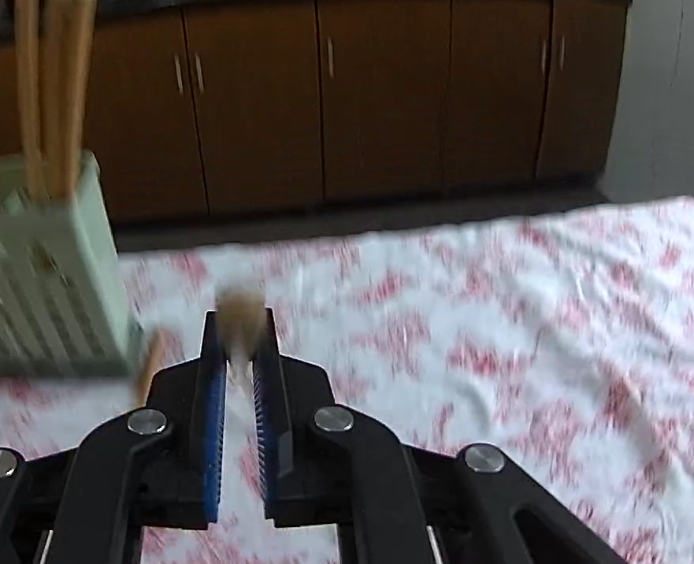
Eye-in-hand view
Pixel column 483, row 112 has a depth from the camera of 4.9 ft.
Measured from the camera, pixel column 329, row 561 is 0.7 ft away.
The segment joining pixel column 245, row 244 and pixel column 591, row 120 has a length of 4.4 ft.
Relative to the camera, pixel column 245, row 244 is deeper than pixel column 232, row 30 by 1.0 ft.
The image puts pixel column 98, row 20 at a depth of 3.5 ft.
